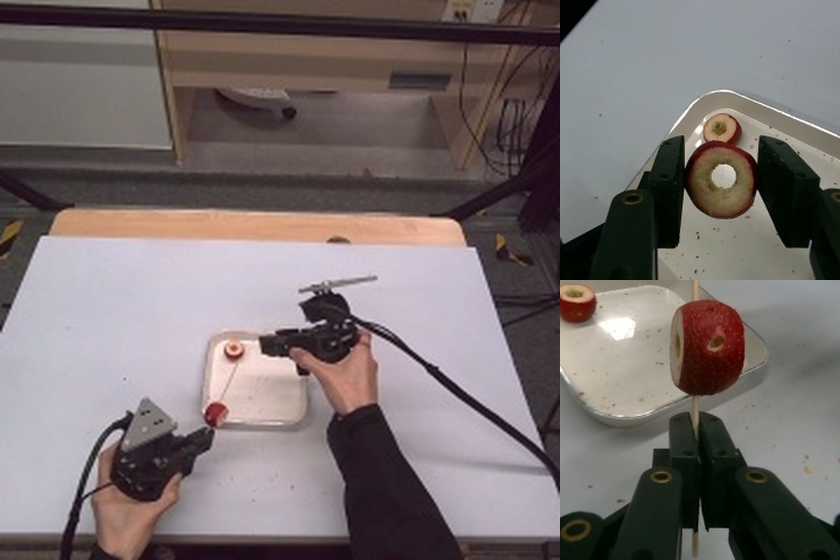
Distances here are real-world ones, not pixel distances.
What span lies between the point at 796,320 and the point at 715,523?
0.272 meters

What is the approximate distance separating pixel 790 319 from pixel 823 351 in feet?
0.170

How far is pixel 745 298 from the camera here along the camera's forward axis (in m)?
0.294

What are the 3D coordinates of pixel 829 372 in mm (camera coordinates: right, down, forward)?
(112, -42, 249)

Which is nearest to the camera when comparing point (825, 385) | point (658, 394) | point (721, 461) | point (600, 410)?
point (721, 461)

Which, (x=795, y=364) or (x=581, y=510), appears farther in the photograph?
(x=795, y=364)

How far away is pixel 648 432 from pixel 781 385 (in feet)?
0.387

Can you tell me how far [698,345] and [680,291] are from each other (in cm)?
20.6

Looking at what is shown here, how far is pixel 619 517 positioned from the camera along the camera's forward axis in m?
0.064

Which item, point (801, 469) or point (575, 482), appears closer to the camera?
point (575, 482)

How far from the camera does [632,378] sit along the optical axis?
0.563ft

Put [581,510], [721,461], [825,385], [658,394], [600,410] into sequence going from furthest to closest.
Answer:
1. [825,385]
2. [658,394]
3. [600,410]
4. [581,510]
5. [721,461]

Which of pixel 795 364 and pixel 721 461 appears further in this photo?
pixel 795 364

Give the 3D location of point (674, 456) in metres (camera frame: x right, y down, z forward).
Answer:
(-0.008, 0.010, 0.075)

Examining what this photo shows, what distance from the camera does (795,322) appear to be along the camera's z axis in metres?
0.291

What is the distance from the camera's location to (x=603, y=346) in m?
0.181

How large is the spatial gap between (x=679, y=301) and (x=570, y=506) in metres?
0.204

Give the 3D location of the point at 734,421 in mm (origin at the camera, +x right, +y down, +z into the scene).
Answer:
(22, 1, 180)

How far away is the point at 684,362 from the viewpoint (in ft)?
0.253

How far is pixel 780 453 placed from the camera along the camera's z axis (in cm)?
17.5

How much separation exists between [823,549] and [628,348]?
0.173m

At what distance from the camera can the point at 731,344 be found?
0.242 feet

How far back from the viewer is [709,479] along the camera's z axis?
0.248ft
